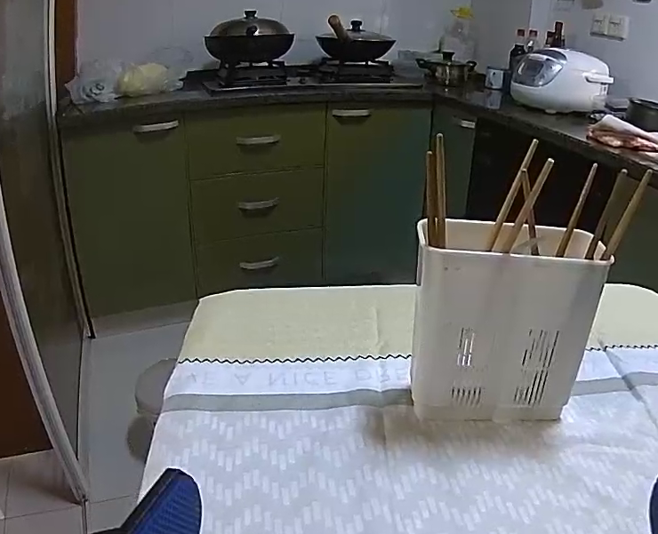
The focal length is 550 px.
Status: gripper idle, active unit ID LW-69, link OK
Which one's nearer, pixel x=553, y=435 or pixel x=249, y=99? pixel x=553, y=435
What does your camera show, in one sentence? It shows a kitchen seen from over a cloth-covered table, with a container of chopsticks in front and cookware on the counter behind.
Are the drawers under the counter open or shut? They are shut.
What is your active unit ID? My active unit ID is LW-69.
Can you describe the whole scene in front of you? I'm looking across a table covered with a patterned cloth, with a white slotted holder of wooden chopsticks standing on it. Behind it is a kitchen with green cabinets and a dark countertop. Two dark pans with lids sit on the stove, and a white rice cooker is on the counter to the right.
